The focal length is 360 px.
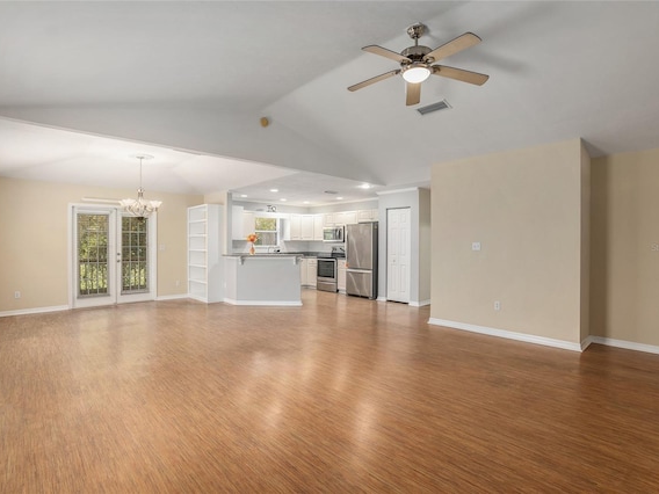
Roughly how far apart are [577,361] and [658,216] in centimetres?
220

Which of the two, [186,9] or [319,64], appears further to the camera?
[319,64]

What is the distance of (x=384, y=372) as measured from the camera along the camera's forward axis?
3.84 m

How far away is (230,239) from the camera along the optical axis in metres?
8.21

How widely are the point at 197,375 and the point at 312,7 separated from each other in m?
3.52

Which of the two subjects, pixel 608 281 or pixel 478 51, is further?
pixel 608 281

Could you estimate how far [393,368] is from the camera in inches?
157

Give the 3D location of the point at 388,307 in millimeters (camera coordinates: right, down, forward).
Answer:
(1223, 1282, 7621)

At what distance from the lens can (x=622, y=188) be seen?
4962mm

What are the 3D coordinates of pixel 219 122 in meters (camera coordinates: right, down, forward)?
(-1.51, -1.71, 4.92)

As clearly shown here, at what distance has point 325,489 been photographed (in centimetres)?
202

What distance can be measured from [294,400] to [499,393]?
74.3 inches

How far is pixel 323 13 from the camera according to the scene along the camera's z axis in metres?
2.82

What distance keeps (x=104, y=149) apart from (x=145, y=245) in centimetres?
330

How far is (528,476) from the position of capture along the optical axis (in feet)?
7.14

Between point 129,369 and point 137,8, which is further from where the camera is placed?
point 129,369

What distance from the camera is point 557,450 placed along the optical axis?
245 cm

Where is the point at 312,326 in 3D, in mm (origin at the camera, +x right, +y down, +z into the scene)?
(-282, 1297, 5882)

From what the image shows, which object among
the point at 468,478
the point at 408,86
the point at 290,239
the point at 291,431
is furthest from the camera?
the point at 290,239

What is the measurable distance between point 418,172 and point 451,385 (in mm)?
4097

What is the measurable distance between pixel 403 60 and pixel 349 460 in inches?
116

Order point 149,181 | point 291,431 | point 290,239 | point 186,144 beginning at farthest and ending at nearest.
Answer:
point 290,239 → point 149,181 → point 186,144 → point 291,431

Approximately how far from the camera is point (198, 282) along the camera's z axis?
8499mm
